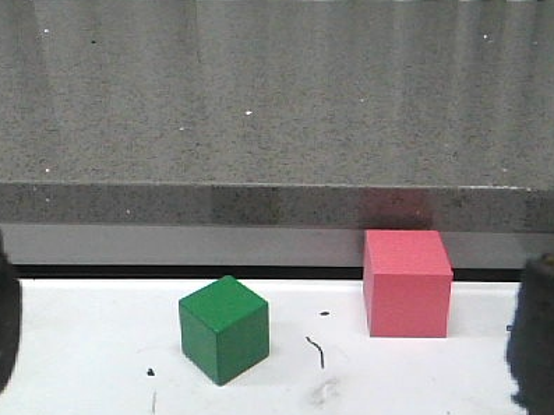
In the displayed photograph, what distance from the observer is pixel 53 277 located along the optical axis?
626mm

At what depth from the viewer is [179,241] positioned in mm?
603

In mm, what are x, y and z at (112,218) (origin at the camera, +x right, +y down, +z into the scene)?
(-141, 9, 591)

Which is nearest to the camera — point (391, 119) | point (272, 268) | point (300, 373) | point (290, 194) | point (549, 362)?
point (549, 362)

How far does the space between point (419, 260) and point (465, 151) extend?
0.447 ft

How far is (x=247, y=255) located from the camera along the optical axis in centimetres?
60.9

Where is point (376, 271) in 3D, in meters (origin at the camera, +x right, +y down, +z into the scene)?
(0.074, 0.048, 0.521)

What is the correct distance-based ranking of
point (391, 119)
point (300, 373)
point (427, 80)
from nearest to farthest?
point (300, 373)
point (391, 119)
point (427, 80)

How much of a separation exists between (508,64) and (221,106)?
1.199ft

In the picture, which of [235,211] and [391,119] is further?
[391,119]

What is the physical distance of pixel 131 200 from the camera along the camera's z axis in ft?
1.90

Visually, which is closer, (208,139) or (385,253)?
(385,253)

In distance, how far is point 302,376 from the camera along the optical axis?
51.5 centimetres

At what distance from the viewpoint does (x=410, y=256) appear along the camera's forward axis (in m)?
0.54

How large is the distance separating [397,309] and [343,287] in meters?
0.08

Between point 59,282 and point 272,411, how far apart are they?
0.776 feet

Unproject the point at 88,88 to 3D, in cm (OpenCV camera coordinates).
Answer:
(-21.1, -13.3, 76.0)

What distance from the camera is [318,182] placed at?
1.867ft

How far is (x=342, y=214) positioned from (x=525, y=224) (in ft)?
0.50

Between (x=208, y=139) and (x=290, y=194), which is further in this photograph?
(x=208, y=139)

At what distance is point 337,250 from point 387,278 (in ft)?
0.29

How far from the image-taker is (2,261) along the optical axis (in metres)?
0.09

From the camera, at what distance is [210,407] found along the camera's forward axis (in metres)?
0.49
